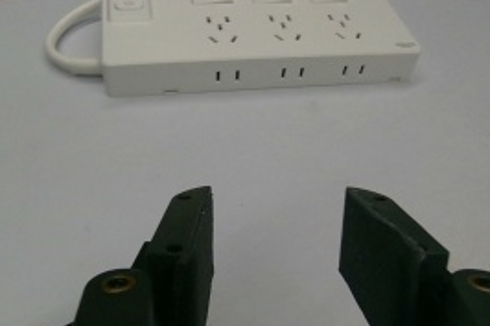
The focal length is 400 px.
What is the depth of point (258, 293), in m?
0.187
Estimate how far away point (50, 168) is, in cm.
21.8
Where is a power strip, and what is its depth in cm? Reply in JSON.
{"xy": [186, 45], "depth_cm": 25.3}
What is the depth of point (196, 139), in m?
0.239
